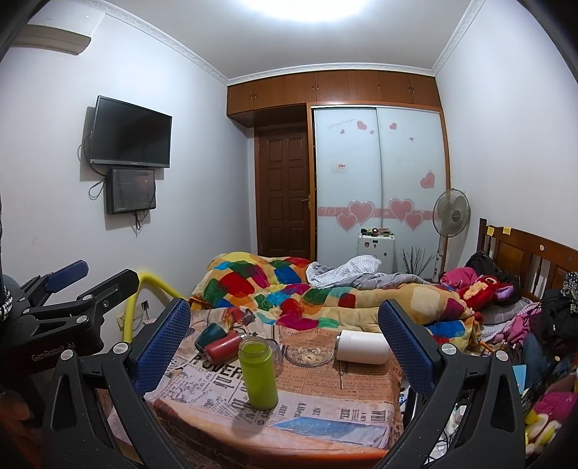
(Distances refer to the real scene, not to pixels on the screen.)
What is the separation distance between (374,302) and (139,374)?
0.95 m

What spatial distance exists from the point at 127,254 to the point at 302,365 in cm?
135.6

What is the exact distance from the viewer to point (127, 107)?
1023 millimetres

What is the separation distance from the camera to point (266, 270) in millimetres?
1275

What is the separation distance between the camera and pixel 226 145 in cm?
250.0

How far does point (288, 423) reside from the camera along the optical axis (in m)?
0.34

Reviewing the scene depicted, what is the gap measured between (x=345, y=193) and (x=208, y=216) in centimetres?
145.9

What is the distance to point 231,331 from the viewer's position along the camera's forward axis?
0.77m

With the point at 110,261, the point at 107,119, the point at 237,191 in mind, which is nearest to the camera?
the point at 107,119

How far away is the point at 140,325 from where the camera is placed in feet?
4.32

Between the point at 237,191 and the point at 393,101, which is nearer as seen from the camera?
the point at 393,101

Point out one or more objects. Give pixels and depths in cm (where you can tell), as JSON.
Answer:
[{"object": "newspaper-print table cloth", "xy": [318, 404], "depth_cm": 38.2}, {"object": "dark green cup", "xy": [208, 334], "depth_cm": 57.0}, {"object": "colourful quilt", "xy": [325, 292], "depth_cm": 105.0}, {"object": "glass dish", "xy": [310, 355]}, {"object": "clear glass", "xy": [276, 355]}, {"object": "red cup", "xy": [222, 347], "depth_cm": 53.3}]

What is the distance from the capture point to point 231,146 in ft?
8.59

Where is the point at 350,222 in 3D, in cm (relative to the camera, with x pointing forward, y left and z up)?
(229.9, -73.5, 17.4)

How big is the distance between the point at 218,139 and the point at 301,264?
5.947ft

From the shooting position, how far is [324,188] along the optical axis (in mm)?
2324

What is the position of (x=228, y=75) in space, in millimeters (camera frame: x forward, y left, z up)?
(2134, 655, 1999)

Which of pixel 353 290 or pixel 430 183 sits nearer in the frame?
pixel 353 290
